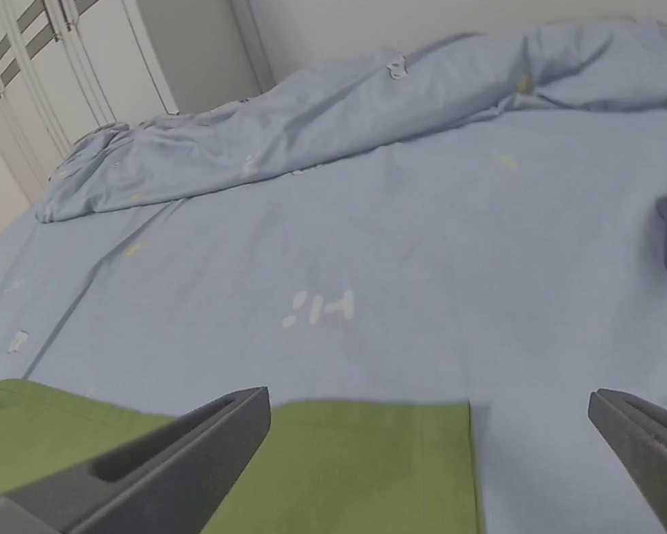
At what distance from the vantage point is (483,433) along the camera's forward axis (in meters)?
0.142

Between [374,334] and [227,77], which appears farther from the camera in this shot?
[227,77]

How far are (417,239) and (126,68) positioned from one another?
49.90 inches

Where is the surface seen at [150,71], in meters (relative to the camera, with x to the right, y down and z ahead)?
(-0.628, -0.601, 1.021)

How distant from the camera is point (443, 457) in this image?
13.7cm

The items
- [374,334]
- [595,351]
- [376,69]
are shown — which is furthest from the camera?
[376,69]

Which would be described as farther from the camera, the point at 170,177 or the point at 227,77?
the point at 227,77

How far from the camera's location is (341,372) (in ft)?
0.645

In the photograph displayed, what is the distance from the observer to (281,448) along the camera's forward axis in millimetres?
166

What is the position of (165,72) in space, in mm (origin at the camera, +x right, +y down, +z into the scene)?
(-569, -591, 1016)

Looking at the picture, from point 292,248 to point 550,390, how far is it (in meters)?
0.225

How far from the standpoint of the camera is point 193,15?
107.4cm

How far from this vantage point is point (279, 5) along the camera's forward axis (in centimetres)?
119.8

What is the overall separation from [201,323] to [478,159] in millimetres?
290

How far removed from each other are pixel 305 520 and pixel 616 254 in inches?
8.88

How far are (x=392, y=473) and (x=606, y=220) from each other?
21.3 centimetres

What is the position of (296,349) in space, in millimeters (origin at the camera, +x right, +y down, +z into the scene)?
(-23, 51, 221)

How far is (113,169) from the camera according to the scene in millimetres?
662

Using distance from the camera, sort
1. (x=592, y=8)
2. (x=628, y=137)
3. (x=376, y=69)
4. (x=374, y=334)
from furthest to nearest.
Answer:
1. (x=592, y=8)
2. (x=376, y=69)
3. (x=628, y=137)
4. (x=374, y=334)

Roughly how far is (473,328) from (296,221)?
0.206 meters

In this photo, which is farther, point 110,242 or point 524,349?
point 110,242

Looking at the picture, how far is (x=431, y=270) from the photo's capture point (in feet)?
0.751

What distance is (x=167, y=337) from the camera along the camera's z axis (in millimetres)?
274
